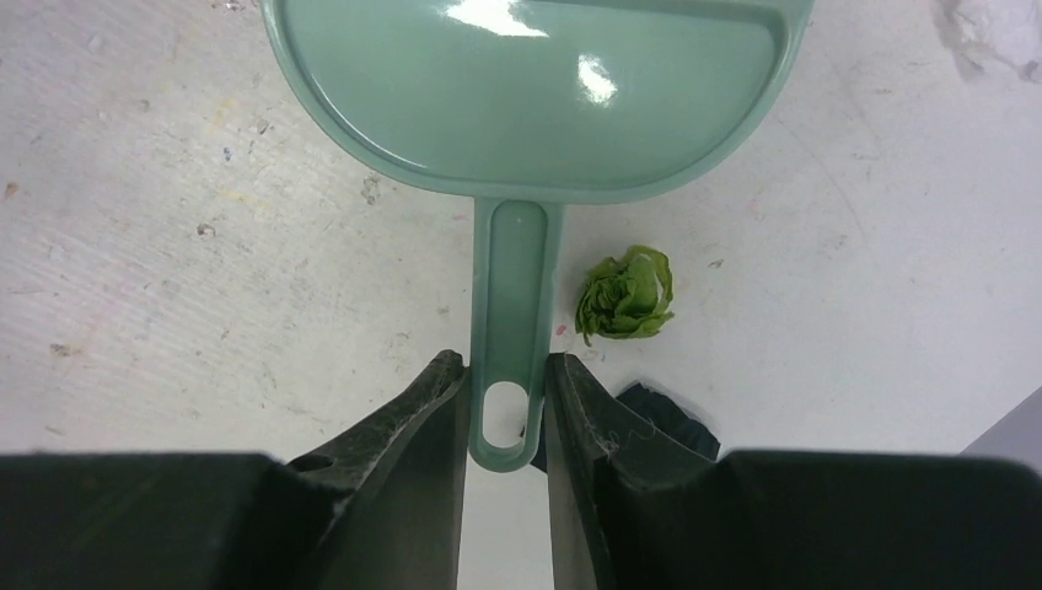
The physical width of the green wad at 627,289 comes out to 4.1 centimeters.
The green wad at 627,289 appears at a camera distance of 21.2 centimeters.
